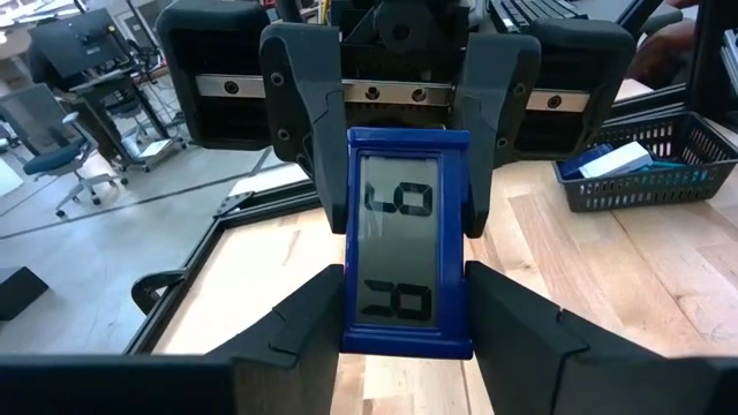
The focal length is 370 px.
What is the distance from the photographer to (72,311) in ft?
7.372

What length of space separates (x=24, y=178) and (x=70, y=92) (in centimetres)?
235.3

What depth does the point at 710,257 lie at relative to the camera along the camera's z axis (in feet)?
1.051

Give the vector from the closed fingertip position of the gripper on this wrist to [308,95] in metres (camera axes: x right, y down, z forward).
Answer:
(-0.032, -0.058, 0.017)

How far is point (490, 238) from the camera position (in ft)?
1.386

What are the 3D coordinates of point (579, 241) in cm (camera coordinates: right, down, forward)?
(21.2, 3.1, 38.0)

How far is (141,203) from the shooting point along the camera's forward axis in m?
3.360

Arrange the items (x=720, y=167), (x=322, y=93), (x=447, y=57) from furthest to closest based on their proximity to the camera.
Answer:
(x=720, y=167) → (x=447, y=57) → (x=322, y=93)

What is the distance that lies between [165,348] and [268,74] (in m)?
0.418

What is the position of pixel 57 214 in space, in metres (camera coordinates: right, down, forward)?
(-3.231, 0.040, 3.786)

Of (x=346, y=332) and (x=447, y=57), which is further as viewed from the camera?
(x=447, y=57)

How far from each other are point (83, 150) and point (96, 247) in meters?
1.312

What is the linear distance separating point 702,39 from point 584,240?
0.975ft

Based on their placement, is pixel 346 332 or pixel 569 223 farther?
pixel 569 223

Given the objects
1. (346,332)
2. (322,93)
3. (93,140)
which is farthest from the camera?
(93,140)

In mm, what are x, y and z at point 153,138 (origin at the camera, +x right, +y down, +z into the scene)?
(-2744, -907, 4659)

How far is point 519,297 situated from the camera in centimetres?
8.0

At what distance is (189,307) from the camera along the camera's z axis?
19.07 inches

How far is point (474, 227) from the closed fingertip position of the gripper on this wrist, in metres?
0.027

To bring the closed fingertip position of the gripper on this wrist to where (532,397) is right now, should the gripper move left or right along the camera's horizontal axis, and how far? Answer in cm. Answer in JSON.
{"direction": "right", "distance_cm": 1.9}

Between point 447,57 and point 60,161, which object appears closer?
point 447,57

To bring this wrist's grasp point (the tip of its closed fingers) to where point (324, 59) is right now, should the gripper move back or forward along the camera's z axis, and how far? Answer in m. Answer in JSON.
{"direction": "forward", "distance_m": 0.022}

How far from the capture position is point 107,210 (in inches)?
137.35

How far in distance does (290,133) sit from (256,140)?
0.082ft

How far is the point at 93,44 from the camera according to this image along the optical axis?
3.584m

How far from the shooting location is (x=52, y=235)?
11.106 feet

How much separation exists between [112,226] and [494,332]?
3788mm
